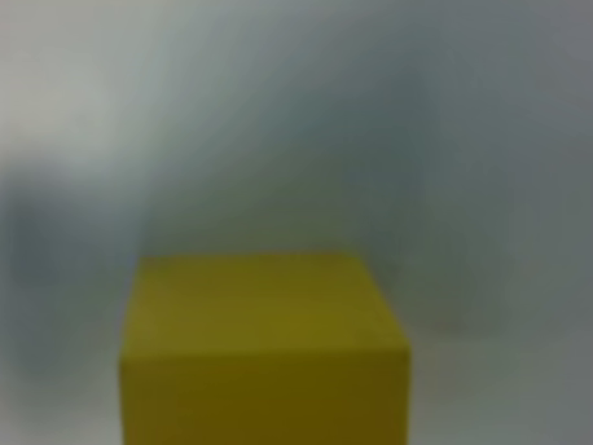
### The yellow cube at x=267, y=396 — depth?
Approx. 10.8cm

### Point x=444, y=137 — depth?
Approx. 14.6cm

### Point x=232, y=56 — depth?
Approx. 13.8cm

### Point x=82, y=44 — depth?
Approx. 13.5cm

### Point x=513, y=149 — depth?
Approx. 14.8cm

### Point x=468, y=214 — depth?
Approx. 15.0cm

